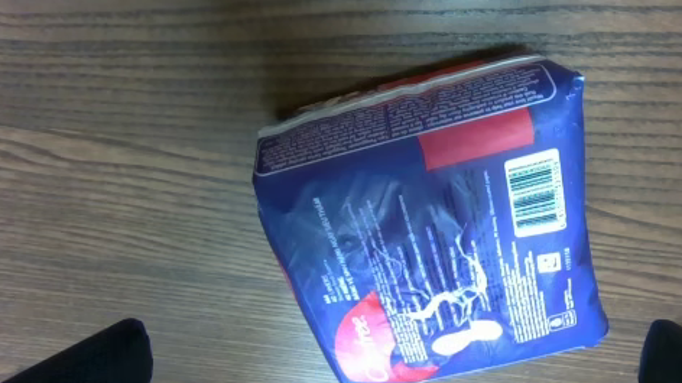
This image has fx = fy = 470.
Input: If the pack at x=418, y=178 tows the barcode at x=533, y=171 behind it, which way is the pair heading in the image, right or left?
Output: Left.
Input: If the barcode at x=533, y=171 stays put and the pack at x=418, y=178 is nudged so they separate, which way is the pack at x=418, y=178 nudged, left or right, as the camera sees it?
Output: Left.
